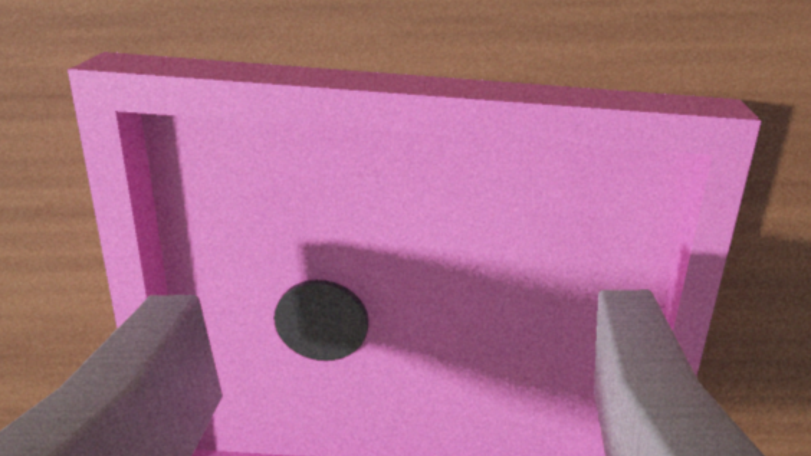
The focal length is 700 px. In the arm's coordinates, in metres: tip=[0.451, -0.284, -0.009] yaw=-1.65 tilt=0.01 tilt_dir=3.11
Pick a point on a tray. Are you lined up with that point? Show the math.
Tray: at (422, 258)
Spot straight below the gripper: (418, 271)
Offset right in the image ~ 0.002 m
Offset up in the image ~ 0.003 m
Image right, in the arm's axes = (cos(yaw), sin(yaw)) = (cos(-1.65), sin(-1.65)) = (-0.079, -0.997)
Image up, in the arm's axes = (-sin(yaw), cos(yaw)) = (0.997, -0.079)
Move = offset right * image right + offset up * image up = 0.002 * (-0.079, -0.997) + 0.003 * (0.997, -0.079) = (0.003, -0.002) m
Goal = tip + move = (0.451, -0.284) + (0.003, -0.002) = (0.454, -0.286) m
Length of the move = sqrt(0.003**2 + (-0.002)**2) = 0.004 m
Lined up (within 0.02 m)? 0.004 < 0.02, so yes
